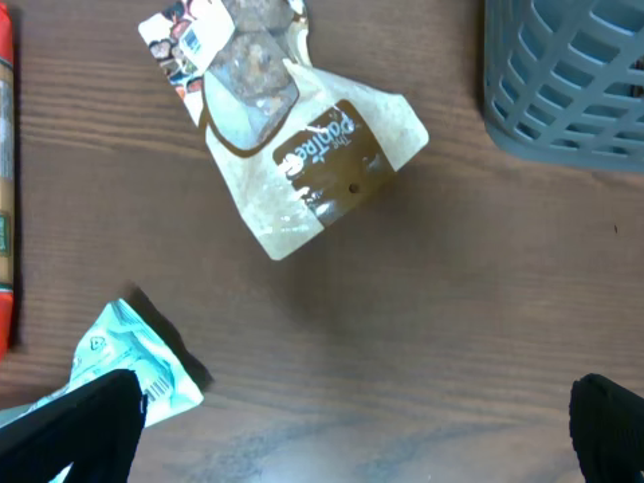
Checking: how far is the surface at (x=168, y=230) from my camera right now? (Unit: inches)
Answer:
13.0 inches
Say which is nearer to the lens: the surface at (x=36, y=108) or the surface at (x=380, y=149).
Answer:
the surface at (x=380, y=149)
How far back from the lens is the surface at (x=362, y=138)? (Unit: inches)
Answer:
12.2 inches
